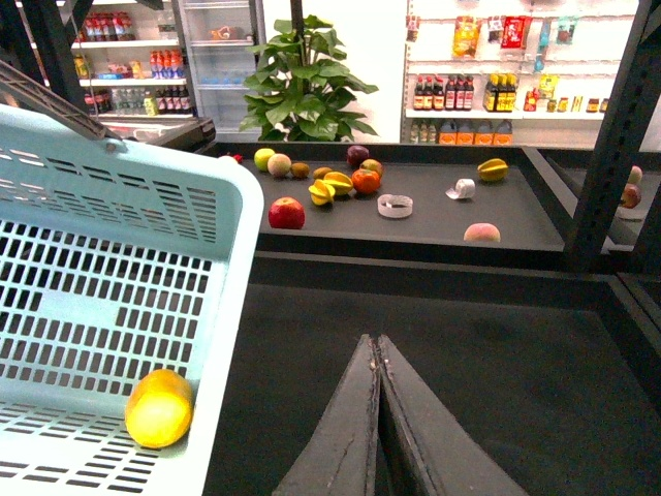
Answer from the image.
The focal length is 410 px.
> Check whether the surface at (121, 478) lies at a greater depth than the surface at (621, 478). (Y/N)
N.
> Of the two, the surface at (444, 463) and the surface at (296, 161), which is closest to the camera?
It looks like the surface at (444, 463) is nearer.
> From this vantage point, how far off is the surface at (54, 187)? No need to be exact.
I'd say 39 cm.
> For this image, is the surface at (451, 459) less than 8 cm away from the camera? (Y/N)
Y.
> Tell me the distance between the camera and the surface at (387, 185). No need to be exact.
134 cm.
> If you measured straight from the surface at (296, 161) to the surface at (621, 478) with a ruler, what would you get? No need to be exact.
Roughly 137 cm.
